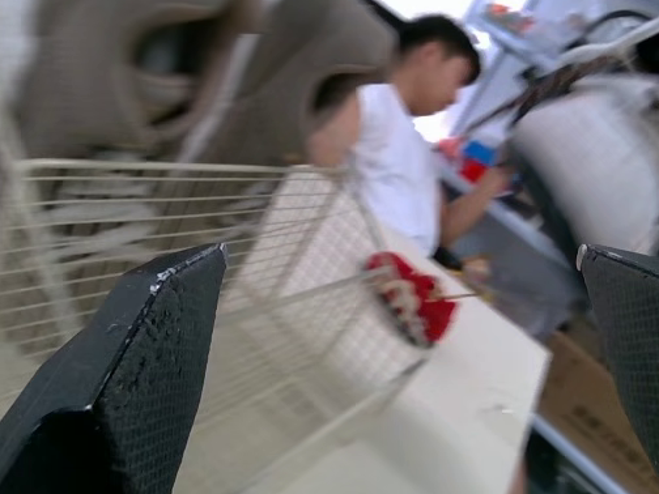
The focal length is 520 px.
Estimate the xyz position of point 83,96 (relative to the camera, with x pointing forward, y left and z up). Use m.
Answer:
(0.209, 0.100, 0.061)

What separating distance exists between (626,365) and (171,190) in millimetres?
256

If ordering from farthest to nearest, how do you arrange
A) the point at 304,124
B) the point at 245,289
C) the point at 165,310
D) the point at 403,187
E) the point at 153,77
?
the point at 403,187 → the point at 245,289 → the point at 304,124 → the point at 153,77 → the point at 165,310

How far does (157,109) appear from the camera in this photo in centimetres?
23.5

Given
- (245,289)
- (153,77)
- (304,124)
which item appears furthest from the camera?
(245,289)

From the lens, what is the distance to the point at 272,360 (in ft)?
1.52

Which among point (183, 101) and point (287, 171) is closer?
point (183, 101)

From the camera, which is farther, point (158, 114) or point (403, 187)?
point (403, 187)

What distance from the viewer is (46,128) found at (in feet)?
0.73

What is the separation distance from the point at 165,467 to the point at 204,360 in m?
0.02

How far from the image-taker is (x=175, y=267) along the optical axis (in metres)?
0.08

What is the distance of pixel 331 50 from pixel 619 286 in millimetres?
239

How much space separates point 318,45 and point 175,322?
246 mm

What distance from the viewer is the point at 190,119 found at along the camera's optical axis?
0.25 m

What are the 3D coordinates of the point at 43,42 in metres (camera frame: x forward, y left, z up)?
(0.213, 0.118, 0.084)

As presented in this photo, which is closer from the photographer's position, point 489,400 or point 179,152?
point 179,152

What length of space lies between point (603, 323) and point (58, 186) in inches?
8.96

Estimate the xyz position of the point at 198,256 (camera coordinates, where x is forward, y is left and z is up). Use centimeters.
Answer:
(8.9, 2.2, -0.2)

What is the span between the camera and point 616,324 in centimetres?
8.8

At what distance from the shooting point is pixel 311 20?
290mm

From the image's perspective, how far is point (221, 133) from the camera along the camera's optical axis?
1.044ft

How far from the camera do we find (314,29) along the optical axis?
28.9cm

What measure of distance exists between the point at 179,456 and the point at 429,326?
1.773ft
